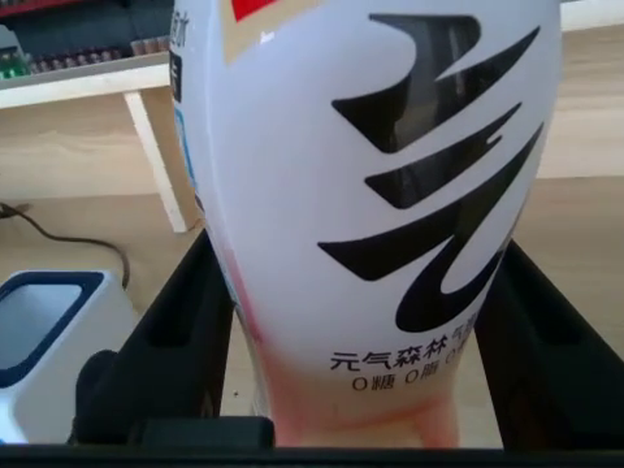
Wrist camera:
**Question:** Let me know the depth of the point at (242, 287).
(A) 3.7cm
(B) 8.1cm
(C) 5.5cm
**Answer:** B

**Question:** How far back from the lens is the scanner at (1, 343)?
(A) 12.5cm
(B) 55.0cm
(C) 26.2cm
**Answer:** C

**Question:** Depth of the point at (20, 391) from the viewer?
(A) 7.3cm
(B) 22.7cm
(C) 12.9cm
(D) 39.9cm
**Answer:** B

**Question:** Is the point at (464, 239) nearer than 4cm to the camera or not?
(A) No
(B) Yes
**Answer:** A

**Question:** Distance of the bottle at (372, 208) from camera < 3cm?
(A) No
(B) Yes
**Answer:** A

